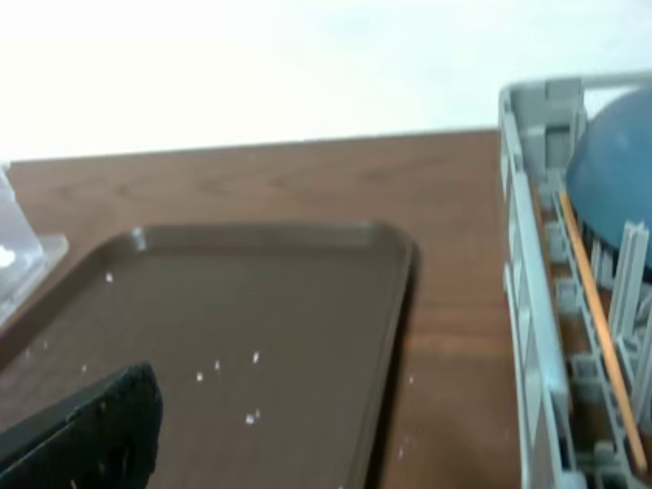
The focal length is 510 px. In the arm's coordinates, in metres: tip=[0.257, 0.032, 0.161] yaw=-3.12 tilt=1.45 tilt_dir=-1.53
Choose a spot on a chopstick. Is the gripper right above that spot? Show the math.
Chopstick: at (587, 281)
Going straight down, the gripper lands: below the picture
Gap right in the picture ~ 0.100 m
Gap up in the picture ~ 0.198 m
Picture right, in the arm's axes = (cos(yaw), sin(yaw)) = (cos(-3.12), sin(-3.12)) = (-1.000, -0.022)
Picture up, in the arm's axes = (-sin(yaw), cos(yaw)) = (0.022, -1.000)
Move = gap right * picture right + gap up * picture up = 0.100 * (-1.000, -0.022) + 0.198 * (0.022, -1.000) = (-0.096, -0.200) m
New position = tip + move = (0.257, 0.032) + (-0.096, -0.200) = (0.161, -0.168) m
Length of the move = sqrt((-0.096)**2 + (-0.200)**2) = 0.222 m
Lined up (within 0.02 m)? 0.222 >= 0.02, so no
